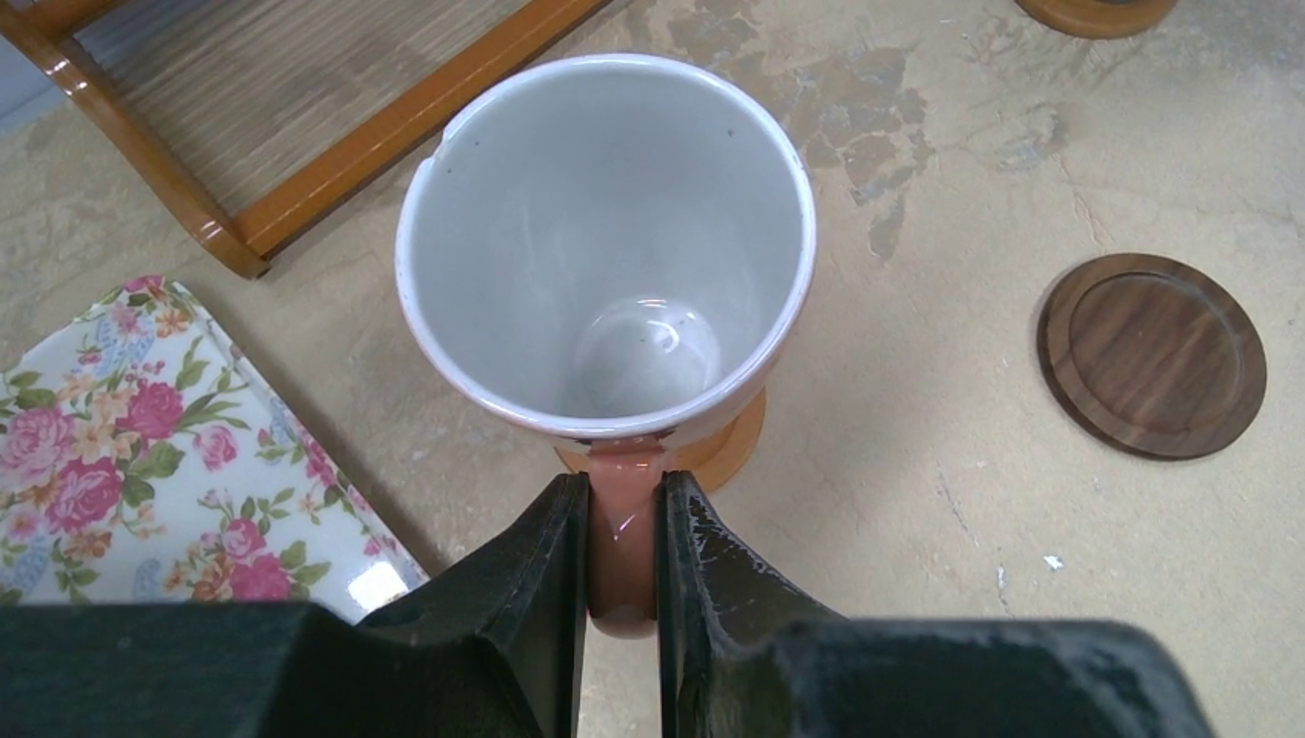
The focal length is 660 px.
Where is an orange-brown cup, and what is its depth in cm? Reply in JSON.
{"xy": [608, 248], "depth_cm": 17.6}
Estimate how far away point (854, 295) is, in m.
0.287
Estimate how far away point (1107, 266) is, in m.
0.281
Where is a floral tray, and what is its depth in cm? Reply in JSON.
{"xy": [140, 432], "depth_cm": 27.2}
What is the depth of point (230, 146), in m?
0.305
